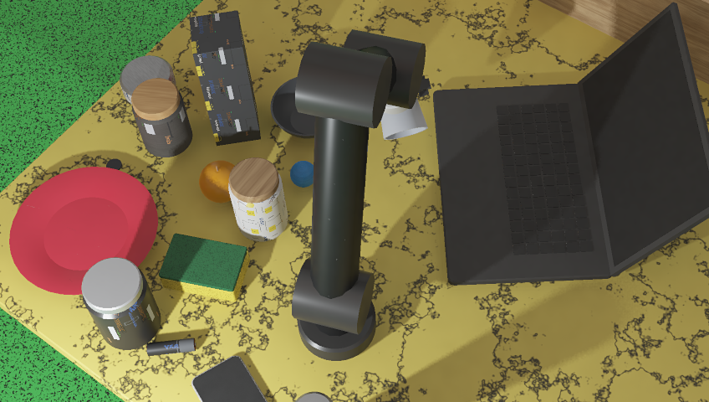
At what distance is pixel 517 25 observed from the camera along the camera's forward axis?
178.3cm

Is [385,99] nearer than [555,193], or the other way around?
[385,99]

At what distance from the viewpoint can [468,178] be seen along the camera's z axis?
1614mm

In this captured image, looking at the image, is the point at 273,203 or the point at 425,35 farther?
the point at 425,35

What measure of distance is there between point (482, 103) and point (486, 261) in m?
0.280

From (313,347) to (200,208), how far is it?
11.85 inches

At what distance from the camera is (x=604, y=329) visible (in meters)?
1.488

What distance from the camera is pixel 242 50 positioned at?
150.4cm

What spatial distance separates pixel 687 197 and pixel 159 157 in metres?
0.777

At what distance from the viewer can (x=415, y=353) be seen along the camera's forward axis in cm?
148.1

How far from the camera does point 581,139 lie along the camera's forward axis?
164.3cm

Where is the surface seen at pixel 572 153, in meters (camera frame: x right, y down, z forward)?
(0.326, -0.071, 1.628)

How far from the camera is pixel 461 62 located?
1.747 metres

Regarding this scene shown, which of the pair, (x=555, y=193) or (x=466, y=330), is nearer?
(x=466, y=330)

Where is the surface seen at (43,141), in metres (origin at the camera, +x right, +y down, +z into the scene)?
(-0.715, -0.138, 2.505)

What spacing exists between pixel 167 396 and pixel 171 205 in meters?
0.304

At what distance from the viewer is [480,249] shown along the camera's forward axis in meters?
1.549
